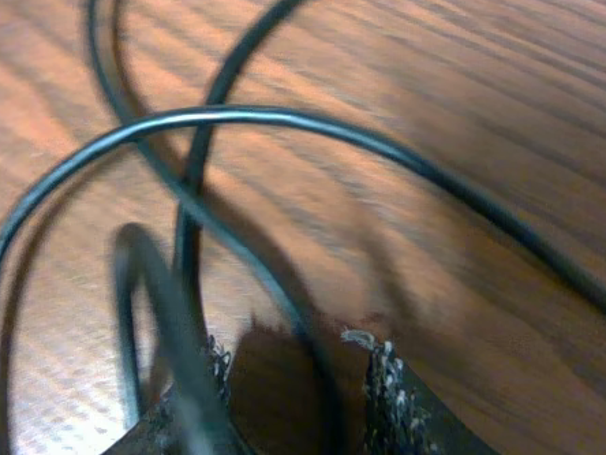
Could you estimate how far the spot at column 565, row 433 is from the camera (centimetres)?
Answer:
9.9
I want to know how far the spot at column 528, row 213 is from the camera. I need it in centimetres.
Answer:
11.3
Tell me the distance from the viewpoint to the spot at column 442, row 372. I need it in centimetres.
Answer:
10.3
The spot at column 471, row 100 — depth (centimetres)?
Answer:
12.3
What's the depth of the spot at column 94, row 448 in this frame (centimetres)?
Answer:
10.0
How far would I have to move to get from the spot at column 528, row 213 to the spot at column 565, row 433 in a straight line (centimetres)?
Answer:
5.1
Calculate the distance from the spot at column 442, row 372 to the spot at column 77, row 384. I need it in centimetres.
Answer:
8.7
Give me the range from the camera to the spot at column 374, row 150. I need it in centimetres.
Answer:
11.7
